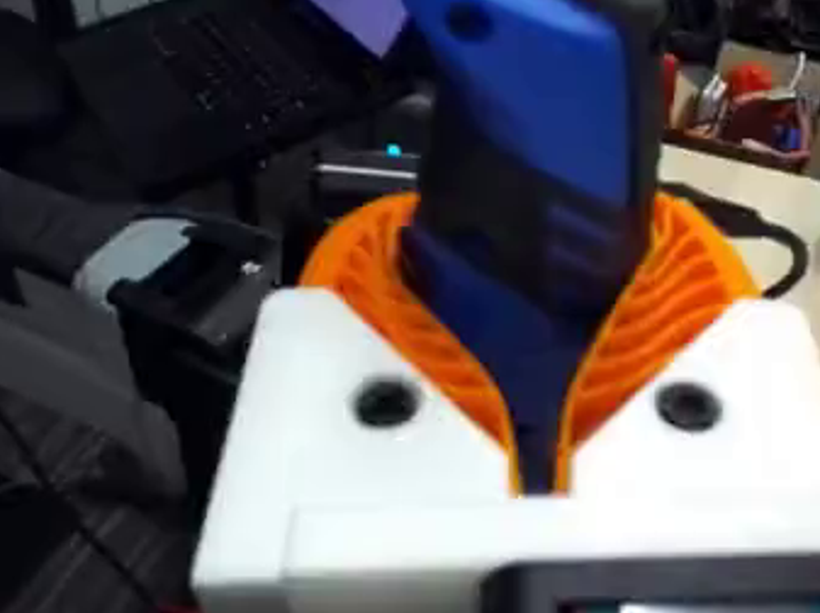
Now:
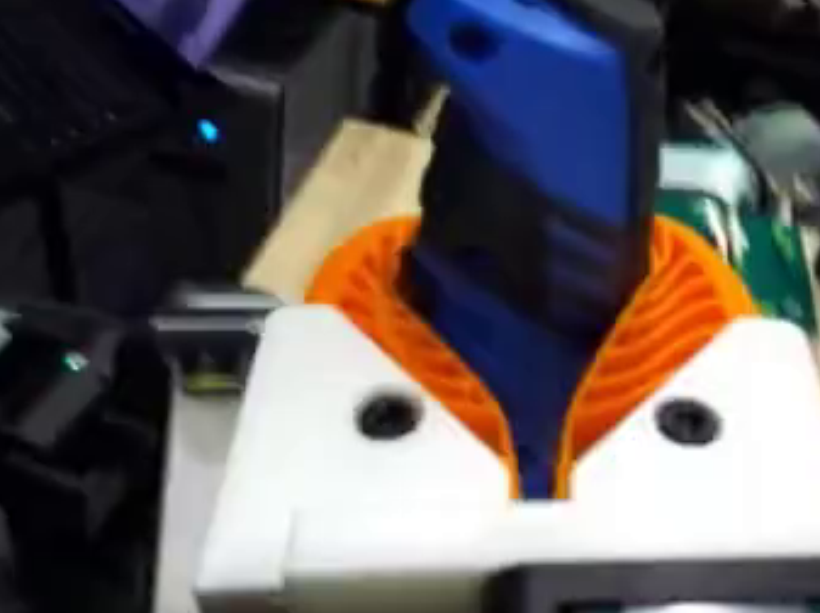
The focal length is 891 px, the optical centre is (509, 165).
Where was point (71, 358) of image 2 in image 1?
[247, 265]
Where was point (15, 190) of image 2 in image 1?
[211, 173]
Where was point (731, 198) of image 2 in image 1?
out of view
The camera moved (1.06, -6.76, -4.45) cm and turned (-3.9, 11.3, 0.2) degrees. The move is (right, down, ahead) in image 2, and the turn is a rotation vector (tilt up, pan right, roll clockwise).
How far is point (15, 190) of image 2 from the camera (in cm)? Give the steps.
Same point in image 1: (211, 173)
Lens distortion: small
Corrected for the turn = (211, 173) rotated by (3.9, -11.3, -0.2) degrees = (-2, 111)
Parallax in y = 111 - 190 = -79 px
Pixels from centre = 111 - 165 = -54 px
Depth = (focal length * move down - pixels from centre * move ahead) / parallax = (891 * (-6.76) - (-54) * (-4.45)) / (-79) = (-6023.16 - 240.3) / (-79) = -6263.46 / (-79) = 79.3 cm
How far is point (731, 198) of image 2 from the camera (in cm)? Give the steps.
Same point in image 1: out of view, so can't triangulate
Estimated depth: about 98.0 cm
